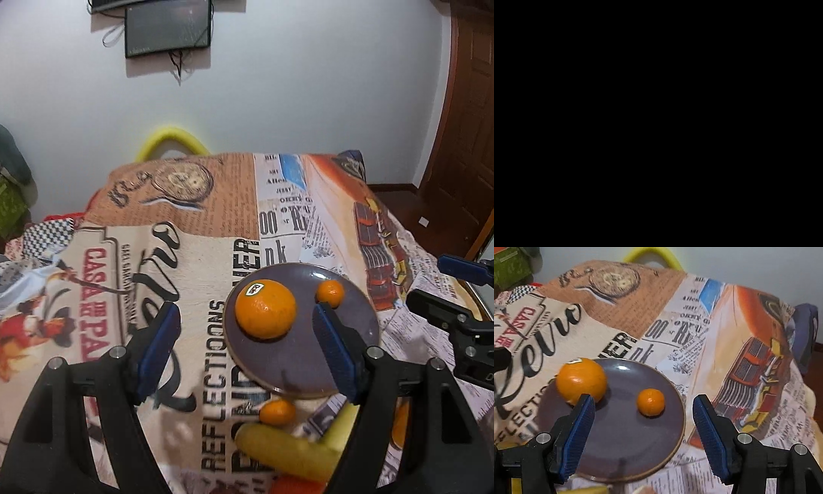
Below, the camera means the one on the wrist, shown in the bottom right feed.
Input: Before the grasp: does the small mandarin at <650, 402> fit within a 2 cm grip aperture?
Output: No.
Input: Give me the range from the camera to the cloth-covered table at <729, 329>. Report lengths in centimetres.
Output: 37.4 cm.
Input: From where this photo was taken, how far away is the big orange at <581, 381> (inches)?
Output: 9.4 in.
